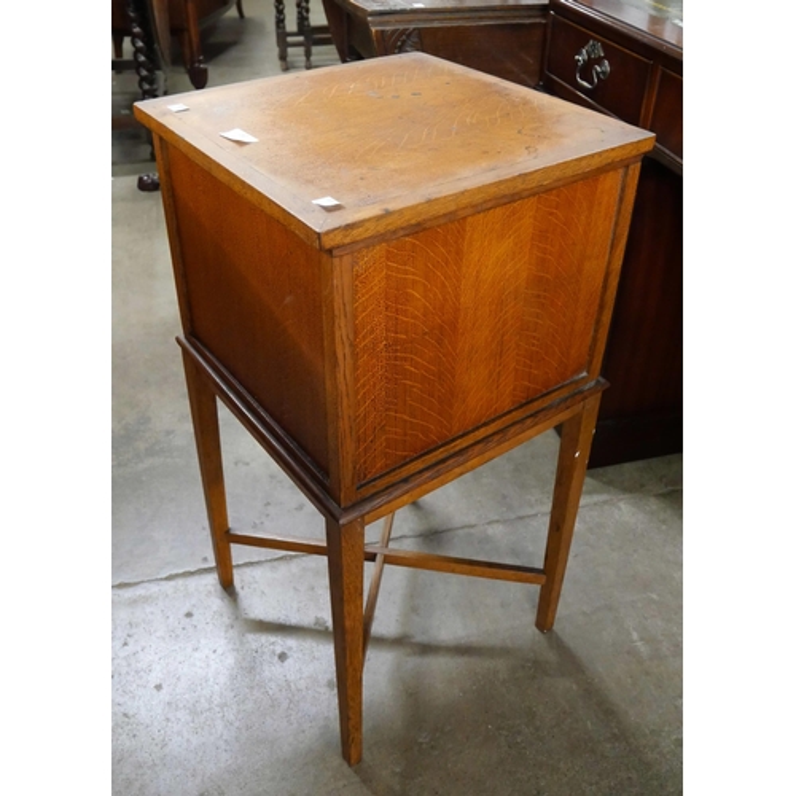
**The sideboard drawer at pixel 610,62 and the box lid at pixel 389,144: which is further from the camera? Tell me briefly.**
The sideboard drawer is more distant.

**The oak veneer panel at pixel 255,301 and the brass drawer handle at pixel 596,69: which is further from the camera? Tell me briefly.**
The brass drawer handle is more distant.

**The tapered leg at pixel 349,624 and the wooden stand at pixel 394,296: which is further from the camera? Tell me briefly.**
The tapered leg is more distant.

**Hey, how wide's the tapered leg at pixel 349,624? Tell me briefly.**
Around 0.04 m, I'd say.

**How long is the oak veneer panel at pixel 255,301? Tell me briefly.**
Looks like 0.43 m.

